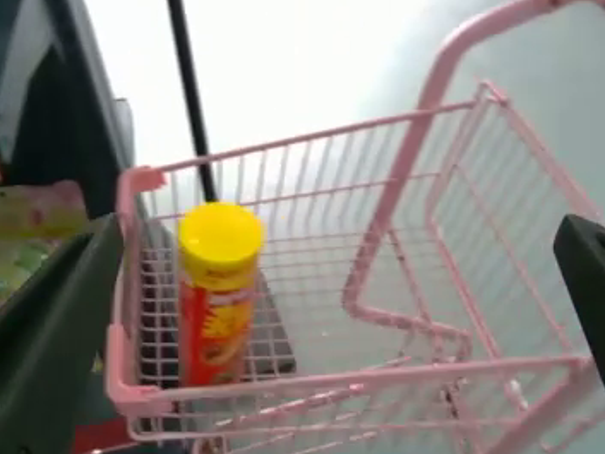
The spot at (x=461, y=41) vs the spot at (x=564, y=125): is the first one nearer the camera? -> yes
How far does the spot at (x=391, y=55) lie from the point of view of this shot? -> 239cm
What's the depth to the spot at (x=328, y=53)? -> 239cm
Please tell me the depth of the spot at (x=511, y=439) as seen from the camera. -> 51cm
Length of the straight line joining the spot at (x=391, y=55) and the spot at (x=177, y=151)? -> 103cm
